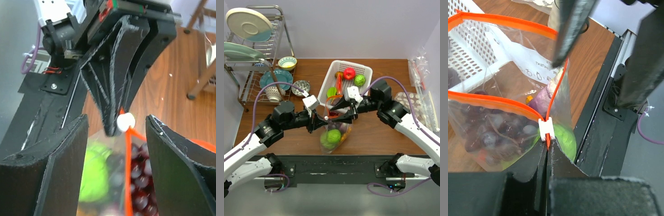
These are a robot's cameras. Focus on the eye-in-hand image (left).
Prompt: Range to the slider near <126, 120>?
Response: ~19cm

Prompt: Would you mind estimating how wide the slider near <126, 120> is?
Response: ~2cm

